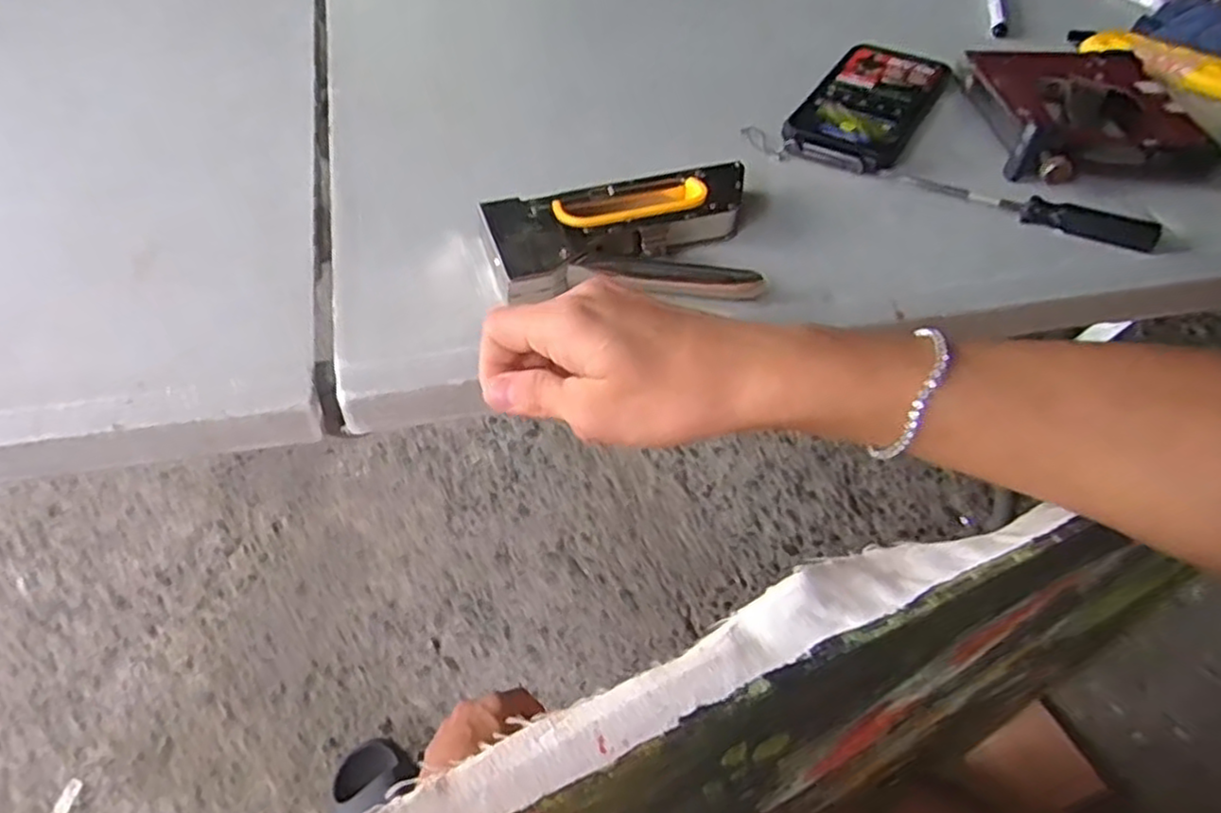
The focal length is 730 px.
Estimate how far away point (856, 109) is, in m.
0.535
